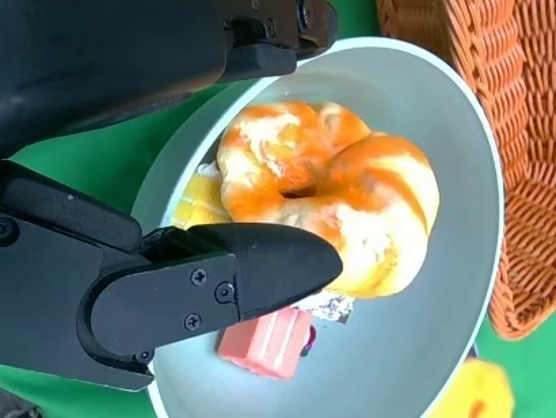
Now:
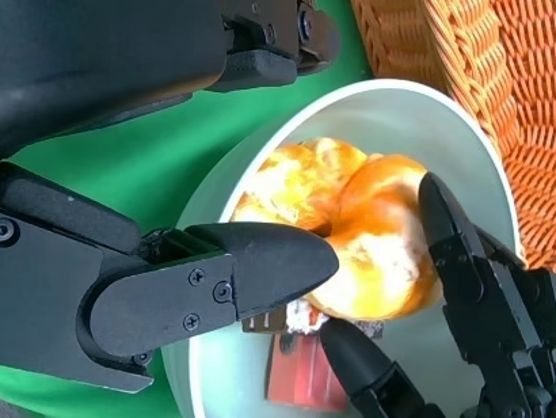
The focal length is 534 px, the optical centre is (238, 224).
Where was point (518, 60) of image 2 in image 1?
[537, 97]
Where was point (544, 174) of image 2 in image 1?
[544, 213]
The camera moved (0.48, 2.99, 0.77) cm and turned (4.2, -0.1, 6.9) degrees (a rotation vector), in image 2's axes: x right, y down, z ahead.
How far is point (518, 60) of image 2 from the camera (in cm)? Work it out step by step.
Same point in image 1: (537, 97)
Lens distortion: small
With the camera's turn undone = (537, 97) rotated by (-4.2, 0.1, -6.9) degrees = (518, 103)
Shift in y = 103 - 60 = 43 px
Pixels from centre = 103 - 224 = -121 px
Depth = (focal length * move down - pixels from centre * move ahead) / shift = (534 * 2.99 - (-121) * 0.77) / 43 = (1596.66 - (-93.17)) / 43 = 1689.83 / 43 = 39.3 cm
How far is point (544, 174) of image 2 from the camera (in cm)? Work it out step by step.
Same point in image 1: (544, 213)
Lens distortion: small
With the camera's turn undone = (544, 213) rotated by (-4.2, 0.1, -6.9) degrees = (544, 215)
Shift in y = 215 - 174 = 41 px
Pixels from centre = 215 - 224 = -9 px
Depth = (focal length * move down - pixels from centre * move ahead) / shift = (534 * 2.99 - (-9) * 0.77) / 41 = (1596.66 - (-6.93)) / 41 = 1603.59 / 41 = 39.1 cm
